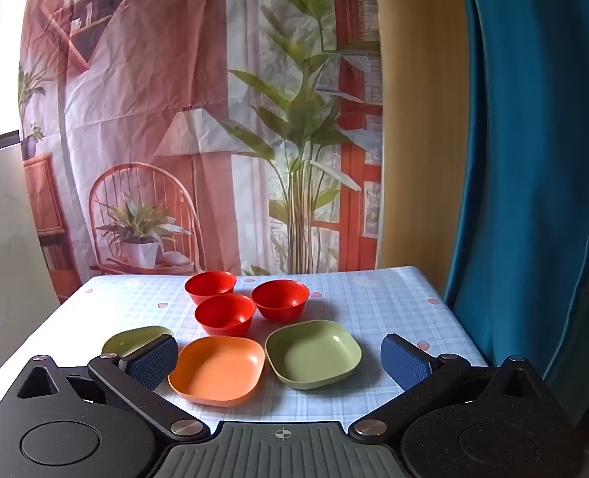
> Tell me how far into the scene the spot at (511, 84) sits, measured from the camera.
34.9 cm
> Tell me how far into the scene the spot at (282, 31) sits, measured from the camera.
68.4 cm
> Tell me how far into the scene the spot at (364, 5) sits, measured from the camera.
63.9 cm
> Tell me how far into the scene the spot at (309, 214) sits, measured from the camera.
86.4 cm
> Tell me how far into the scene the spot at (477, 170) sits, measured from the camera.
74.7 cm
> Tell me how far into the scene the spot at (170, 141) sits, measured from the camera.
80.7 cm
